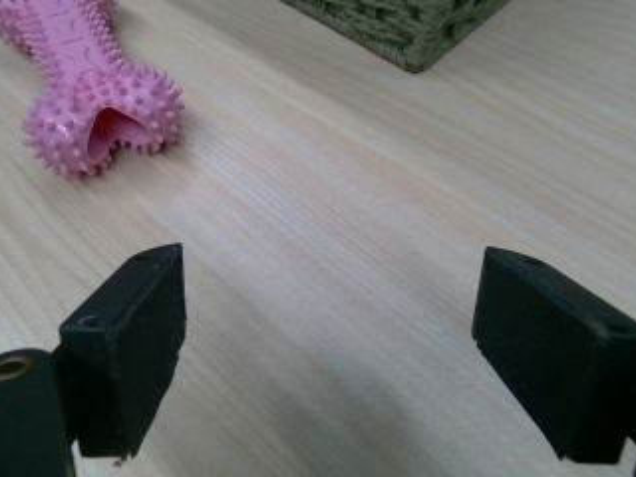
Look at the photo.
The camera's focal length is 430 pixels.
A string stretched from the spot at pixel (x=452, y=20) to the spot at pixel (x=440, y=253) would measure 11.3 cm.
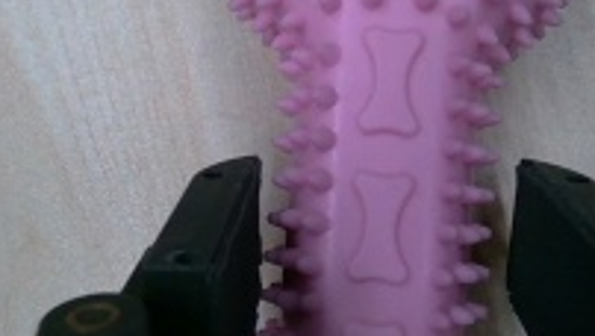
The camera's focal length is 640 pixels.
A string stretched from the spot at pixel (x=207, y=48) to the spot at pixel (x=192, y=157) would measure 2.1 cm.
